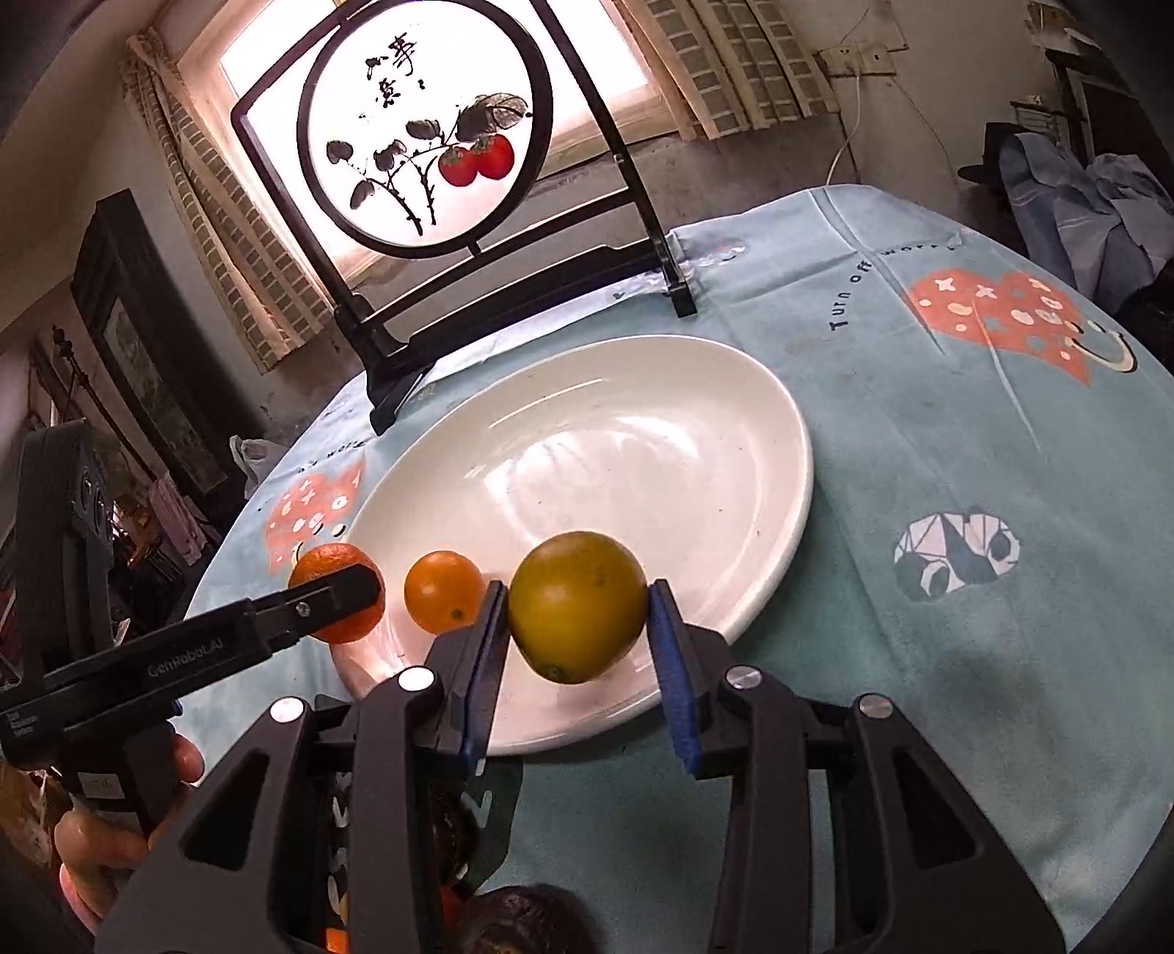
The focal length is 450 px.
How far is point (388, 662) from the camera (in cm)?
18.9
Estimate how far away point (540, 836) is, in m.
0.12
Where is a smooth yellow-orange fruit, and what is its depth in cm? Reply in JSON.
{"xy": [328, 558], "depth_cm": 16.3}
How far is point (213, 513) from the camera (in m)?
1.44
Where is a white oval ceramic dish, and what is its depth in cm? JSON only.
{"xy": [670, 445], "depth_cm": 23.1}
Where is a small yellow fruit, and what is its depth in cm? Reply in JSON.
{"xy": [580, 588], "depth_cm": 10.4}
